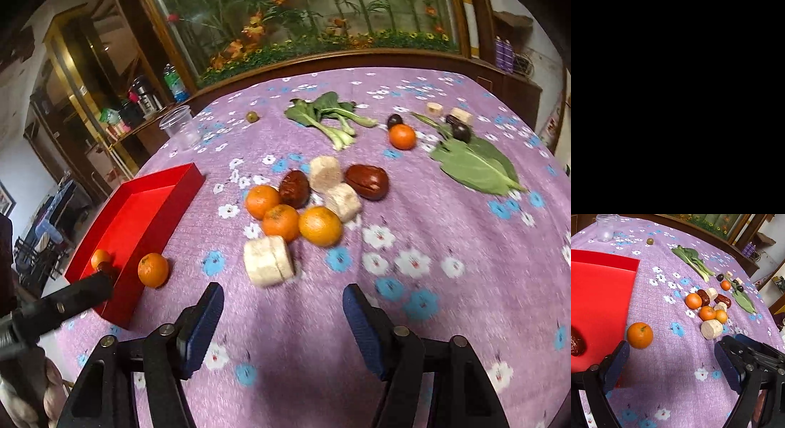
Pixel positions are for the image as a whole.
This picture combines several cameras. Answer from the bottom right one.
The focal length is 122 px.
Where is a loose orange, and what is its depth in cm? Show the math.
Location: (640, 335)
Edge pixels: (640, 322), (640, 349)
Size in the image = 349 - 322 = 27 px
True size ≈ 3.6 cm
Distance = focal length · true size / size in the image = 122 · 3.6 / 27 = 16.3 cm
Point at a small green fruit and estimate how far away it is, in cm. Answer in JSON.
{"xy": [649, 240], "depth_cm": 36.4}
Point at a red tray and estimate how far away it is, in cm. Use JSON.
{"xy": [579, 286], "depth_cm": 18.0}
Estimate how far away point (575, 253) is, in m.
0.19
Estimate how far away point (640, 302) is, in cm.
21.6
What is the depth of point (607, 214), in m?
0.25
